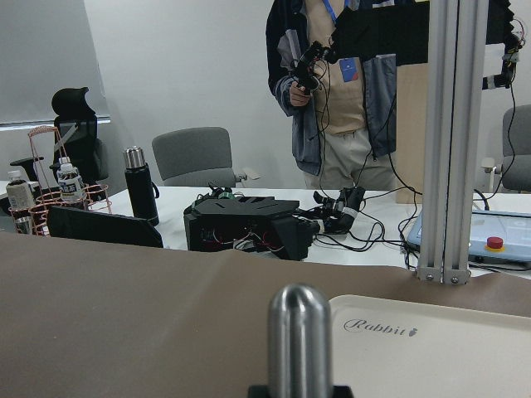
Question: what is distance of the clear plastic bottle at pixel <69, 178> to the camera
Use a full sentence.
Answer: In camera coordinates, the clear plastic bottle at pixel <69, 178> has a depth of 111.3 cm.

